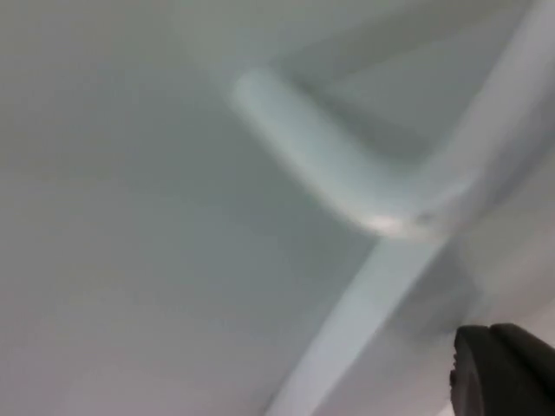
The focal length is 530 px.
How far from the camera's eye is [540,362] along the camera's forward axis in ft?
0.322

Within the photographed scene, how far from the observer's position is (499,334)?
11.1 cm

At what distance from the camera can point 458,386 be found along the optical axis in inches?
4.60

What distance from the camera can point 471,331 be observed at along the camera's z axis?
0.113 m
